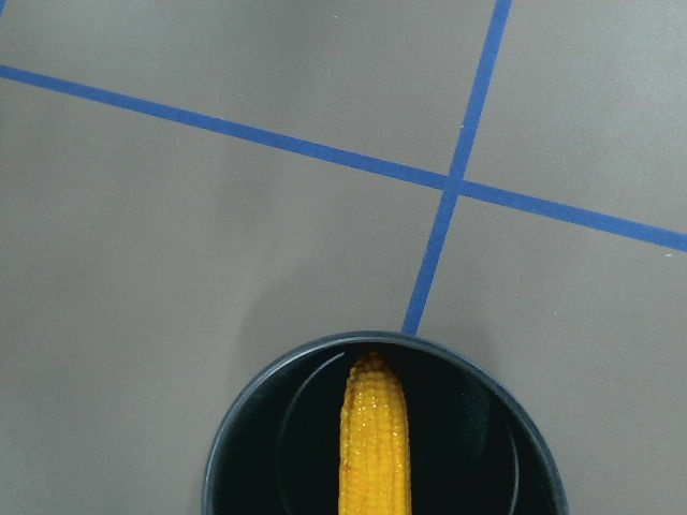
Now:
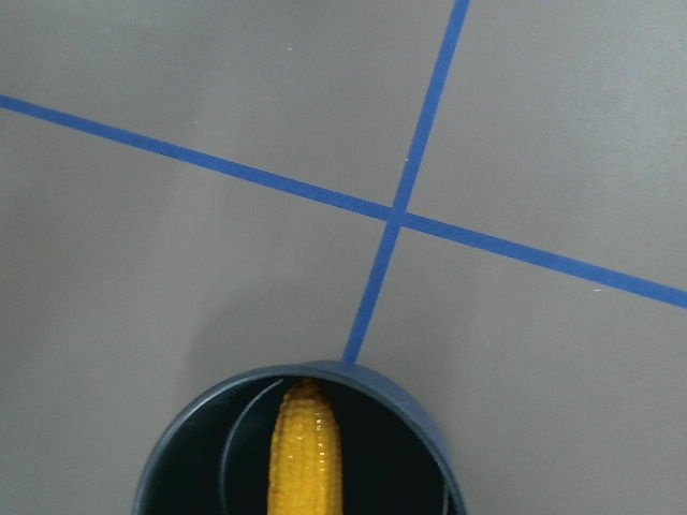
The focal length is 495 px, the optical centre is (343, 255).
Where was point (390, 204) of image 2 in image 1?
[446, 173]
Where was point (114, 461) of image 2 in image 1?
[164, 445]
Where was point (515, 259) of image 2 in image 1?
[580, 225]
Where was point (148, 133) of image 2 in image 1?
[190, 108]
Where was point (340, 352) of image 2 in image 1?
[399, 326]
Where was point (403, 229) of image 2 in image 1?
[460, 197]
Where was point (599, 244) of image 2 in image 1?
[668, 207]
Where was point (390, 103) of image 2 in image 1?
[443, 69]
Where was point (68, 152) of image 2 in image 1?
[106, 130]
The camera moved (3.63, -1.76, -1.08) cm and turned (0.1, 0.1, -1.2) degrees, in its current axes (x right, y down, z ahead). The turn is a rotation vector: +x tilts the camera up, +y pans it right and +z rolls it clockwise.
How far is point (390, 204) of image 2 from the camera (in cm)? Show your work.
Match in image 1: (446, 173)
Lens distortion: small
Corrected for the turn = (446, 173) rotated by (-0.1, -0.1, 1.2) degrees = (447, 176)
Disparity in x = 447 - 390 = 57 px
Pixels from centre = 447 - 343 = 104 px
Depth = (focal length * move right - pixels from centre * move ahead) / disparity = (495 * 3.63 - 104 * (-1.08)) / 57 = (1796.85 - (-112.32)) / 57 = 1909.17 / 57 = 33.5 cm
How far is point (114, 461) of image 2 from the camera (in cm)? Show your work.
Match in image 1: (164, 445)
Lens distortion: small
Corrected for the turn = (164, 445) rotated by (-0.1, -0.1, 1.2) degrees = (159, 442)
Disparity in x = 159 - 114 = 45 px
Pixels from centre = 159 - 343 = -184 px
Depth = (focal length * move right - pixels from centre * move ahead) / disparity = (495 * 3.63 - (-184) * (-1.08)) / 45 = (1796.85 - 198.72) / 45 = 1598.13 / 45 = 35.5 cm
